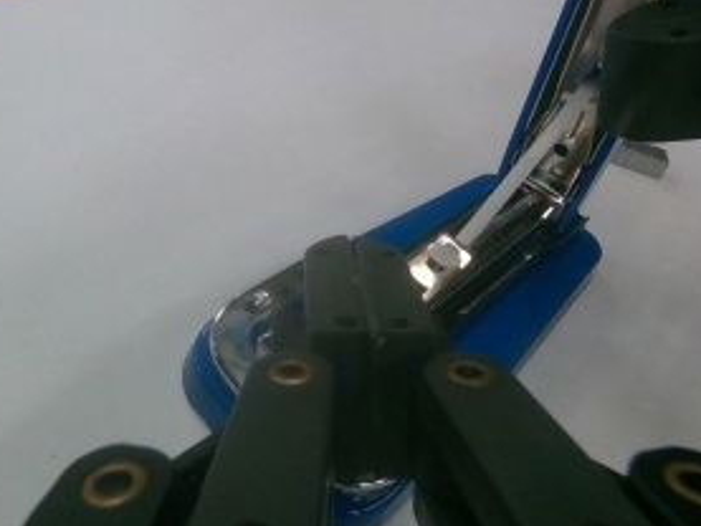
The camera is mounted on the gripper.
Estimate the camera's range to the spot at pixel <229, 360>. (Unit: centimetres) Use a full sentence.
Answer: The spot at pixel <229, 360> sits 10.8 centimetres from the camera.
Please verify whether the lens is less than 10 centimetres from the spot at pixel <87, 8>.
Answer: no
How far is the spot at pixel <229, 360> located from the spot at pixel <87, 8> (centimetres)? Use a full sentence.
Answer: The vector from the spot at pixel <229, 360> to the spot at pixel <87, 8> has a length of 20.3 centimetres.
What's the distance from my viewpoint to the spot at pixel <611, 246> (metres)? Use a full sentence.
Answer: Looking through the camera, the spot at pixel <611, 246> is about 0.206 metres away.
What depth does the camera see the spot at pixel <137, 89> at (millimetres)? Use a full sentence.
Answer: The spot at pixel <137, 89> lies at roughly 199 millimetres from the camera.
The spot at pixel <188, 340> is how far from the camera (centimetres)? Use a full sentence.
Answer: The z-distance from the camera to the spot at pixel <188, 340> is 13.4 centimetres.
